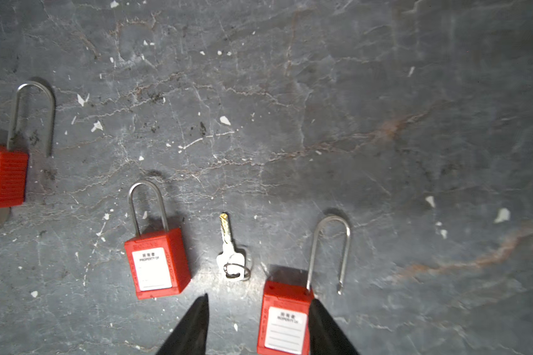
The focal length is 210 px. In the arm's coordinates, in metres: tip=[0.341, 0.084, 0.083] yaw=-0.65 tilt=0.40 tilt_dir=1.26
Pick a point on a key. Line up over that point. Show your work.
Key: at (230, 259)
Going straight down, the gripper lands at: (268, 244)
Gap right in the image ≈ -0.031 m
Gap up in the image ≈ -0.014 m
Image right, in the arm's axes = (cos(yaw), sin(yaw)) = (cos(-0.65), sin(-0.65)) = (0.796, -0.605)
Image up, in the arm's axes = (-sin(yaw), cos(yaw)) = (0.605, 0.796)
Move = gap right · image right + gap up · image up = -0.031 · (0.796, -0.605) + (-0.014) · (0.605, 0.796) = (-0.033, 0.008) m
New position = tip + move = (0.341, 0.084) + (-0.033, 0.008) = (0.308, 0.092) m
Length of the move = √((-0.033)² + 0.008²) = 0.034 m
Lined up already (within 0.02 m)? 0.034 ≥ 0.02, so no
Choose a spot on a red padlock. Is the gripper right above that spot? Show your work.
Red padlock: at (155, 252)
Going straight down, the gripper lands at: (268, 244)
Gap right in the image ≈ -0.085 m
Gap up in the image ≈ -0.003 m
Image right, in the arm's axes = (cos(yaw), sin(yaw)) = (cos(-0.65), sin(-0.65)) = (0.796, -0.605)
Image up, in the arm's axes = (-sin(yaw), cos(yaw)) = (0.605, 0.796)
Move = gap right · image right + gap up · image up = -0.085 · (0.796, -0.605) + (-0.003) · (0.605, 0.796) = (-0.069, 0.049) m
New position = tip + move = (0.341, 0.084) + (-0.069, 0.049) = (0.272, 0.133) m
Length of the move = √((-0.069)² + 0.049²) = 0.085 m
Lined up (within 0.02 m)? 0.085 ≥ 0.02, so no
